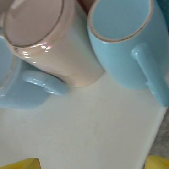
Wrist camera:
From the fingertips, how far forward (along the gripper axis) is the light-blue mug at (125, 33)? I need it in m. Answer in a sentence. The fingertips would draw level with the light-blue mug at (125, 33) after a forward move of 0.084 m.
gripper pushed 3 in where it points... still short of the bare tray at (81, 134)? Yes
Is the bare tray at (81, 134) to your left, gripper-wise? Yes
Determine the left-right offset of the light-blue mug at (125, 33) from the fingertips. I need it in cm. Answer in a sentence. The lateral offset of the light-blue mug at (125, 33) from the gripper fingertips is 2.7 cm to the right.
